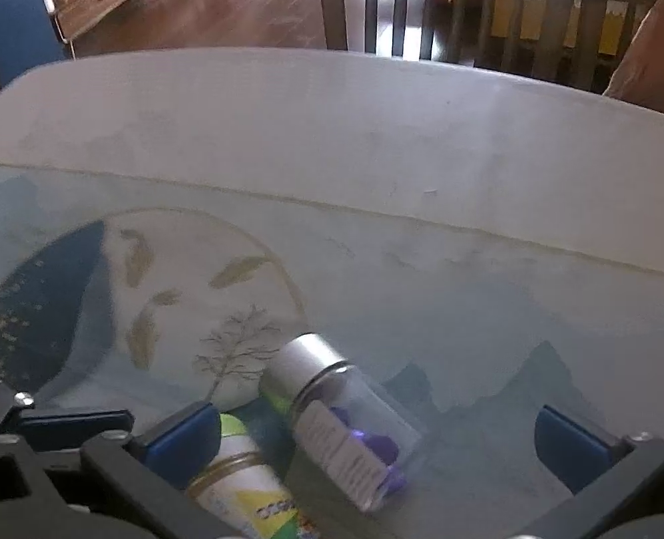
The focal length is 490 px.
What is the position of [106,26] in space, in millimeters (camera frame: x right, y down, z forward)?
(-1367, -1445, 2492)

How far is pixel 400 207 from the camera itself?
0.946 feet

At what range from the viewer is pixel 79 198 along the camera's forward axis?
0.335m

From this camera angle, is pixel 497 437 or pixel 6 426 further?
pixel 497 437

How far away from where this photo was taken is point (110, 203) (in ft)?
1.063

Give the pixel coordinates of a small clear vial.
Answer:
(345, 430)

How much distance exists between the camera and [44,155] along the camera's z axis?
38.1 cm

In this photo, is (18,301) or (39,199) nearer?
(18,301)

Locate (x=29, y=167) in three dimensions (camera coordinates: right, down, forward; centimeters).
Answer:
(-26.8, -9.2, 37.5)

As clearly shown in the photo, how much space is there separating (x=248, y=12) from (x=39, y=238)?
8.593ft

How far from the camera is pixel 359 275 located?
0.262m

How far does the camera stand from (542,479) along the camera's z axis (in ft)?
0.607

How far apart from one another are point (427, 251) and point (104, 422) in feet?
0.598

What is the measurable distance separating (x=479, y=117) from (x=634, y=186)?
0.120m

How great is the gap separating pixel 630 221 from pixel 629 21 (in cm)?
59.4

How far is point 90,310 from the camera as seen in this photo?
26.8cm

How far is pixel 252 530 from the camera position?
0.487 feet

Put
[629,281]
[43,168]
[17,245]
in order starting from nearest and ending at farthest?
1. [629,281]
2. [17,245]
3. [43,168]
